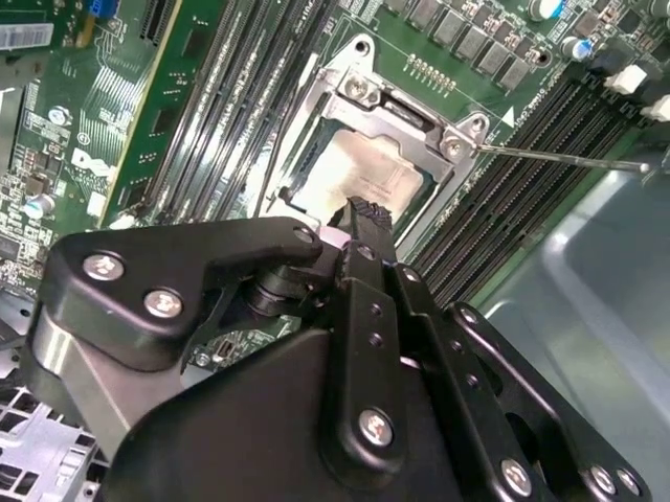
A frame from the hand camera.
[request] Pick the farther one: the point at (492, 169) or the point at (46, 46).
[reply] The point at (492, 169)
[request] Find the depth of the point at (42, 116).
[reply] Approx. 16.7cm
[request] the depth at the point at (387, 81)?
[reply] Approx. 16.0cm
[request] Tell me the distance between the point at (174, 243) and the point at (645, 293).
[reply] Approx. 15.7cm
